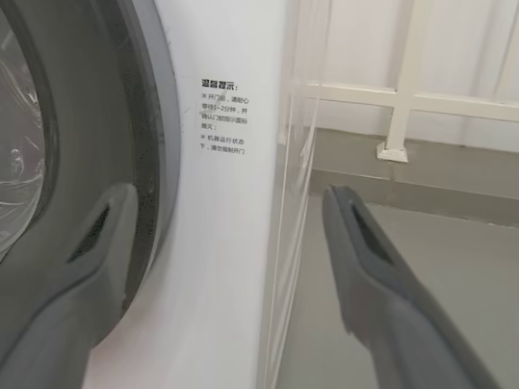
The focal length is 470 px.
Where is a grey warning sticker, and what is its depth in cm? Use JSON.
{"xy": [221, 99], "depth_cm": 29.7}
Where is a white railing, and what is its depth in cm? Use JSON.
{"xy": [410, 101], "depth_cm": 117.2}
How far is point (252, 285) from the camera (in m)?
0.350
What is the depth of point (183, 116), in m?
0.310
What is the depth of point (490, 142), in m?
1.308
